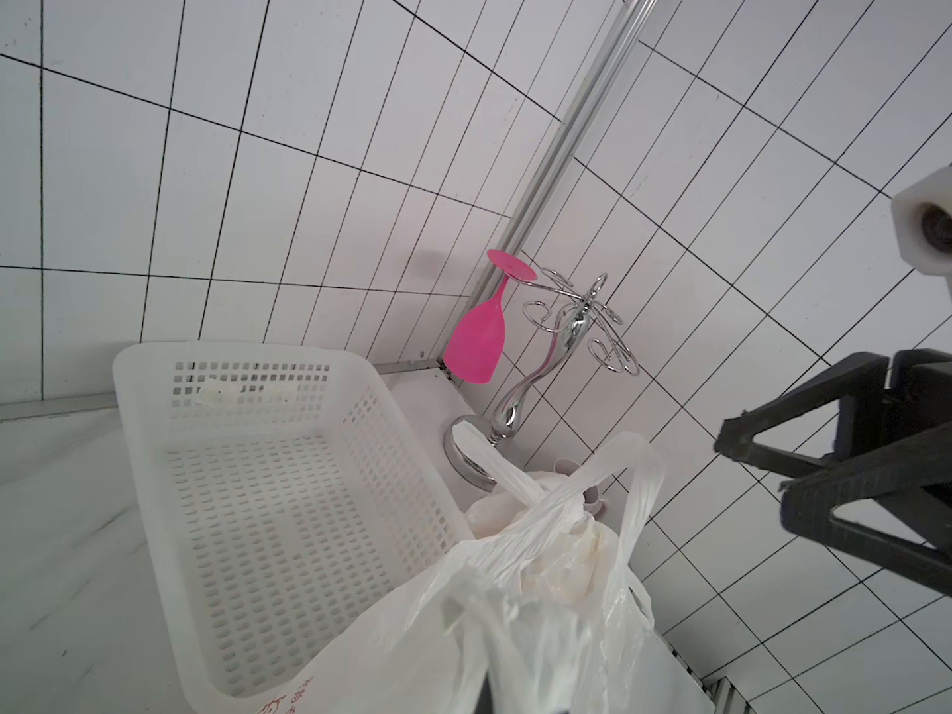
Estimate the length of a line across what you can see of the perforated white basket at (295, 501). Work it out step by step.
True size: about 26.1 cm
Opposite edges: (149, 543), (439, 476)
Size in pixels = sqrt((439 - 149)^2 + (543 - 476)^2) = 298 px
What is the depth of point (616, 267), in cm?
70.6
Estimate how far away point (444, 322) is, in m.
0.858
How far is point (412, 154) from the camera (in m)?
0.570
